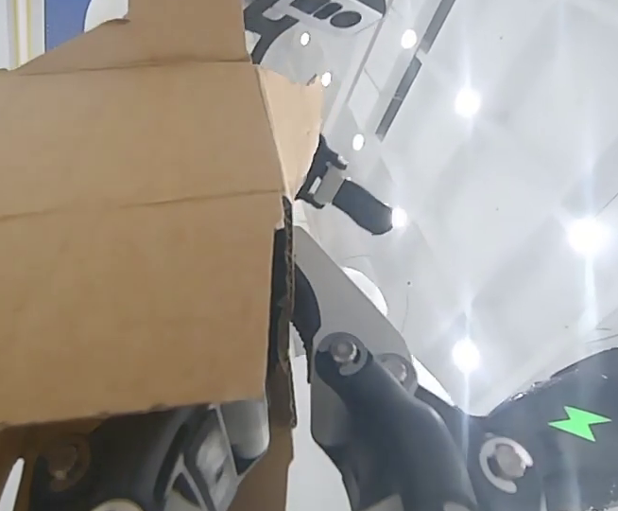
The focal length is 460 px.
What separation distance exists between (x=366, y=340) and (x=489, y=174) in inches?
229.31

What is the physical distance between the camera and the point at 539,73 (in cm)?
491.0

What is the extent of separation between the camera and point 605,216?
4.406 meters

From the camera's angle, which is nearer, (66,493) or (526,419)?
(66,493)

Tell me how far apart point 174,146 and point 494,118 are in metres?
5.977

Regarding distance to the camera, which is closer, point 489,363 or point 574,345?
point 574,345

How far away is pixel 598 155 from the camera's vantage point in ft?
14.467

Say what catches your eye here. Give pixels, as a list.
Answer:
- carton [41, 237]

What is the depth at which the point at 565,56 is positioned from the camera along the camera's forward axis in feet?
15.294

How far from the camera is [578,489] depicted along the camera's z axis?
0.523 meters

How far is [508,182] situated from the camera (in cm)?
521.3

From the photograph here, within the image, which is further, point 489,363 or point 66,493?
point 489,363

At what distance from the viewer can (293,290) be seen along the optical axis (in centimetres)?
11.1

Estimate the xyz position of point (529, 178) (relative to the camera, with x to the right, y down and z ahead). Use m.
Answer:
(2.430, -0.848, 5.010)

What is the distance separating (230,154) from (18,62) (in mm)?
3445

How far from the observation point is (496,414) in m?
0.596

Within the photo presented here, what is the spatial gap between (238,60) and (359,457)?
0.106 m

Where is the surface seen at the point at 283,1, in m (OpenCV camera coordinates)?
(-0.014, -0.137, 0.237)
